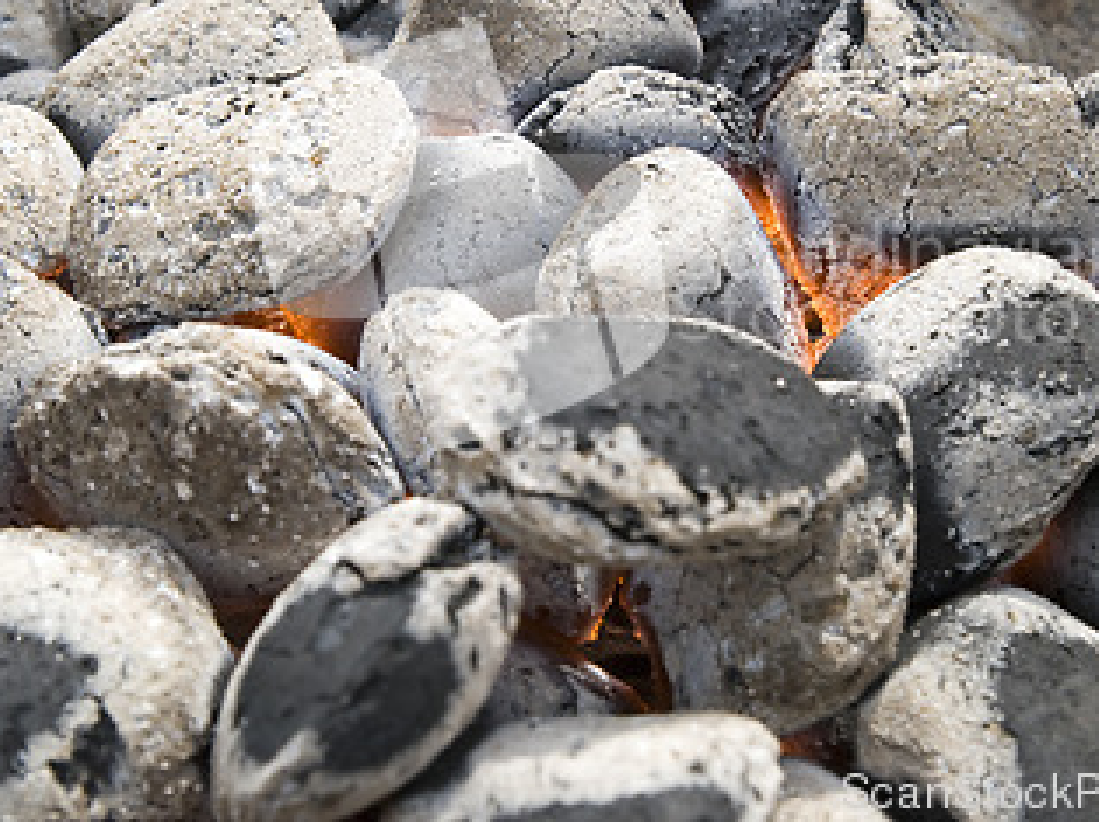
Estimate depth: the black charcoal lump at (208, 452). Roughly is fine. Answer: 33 cm
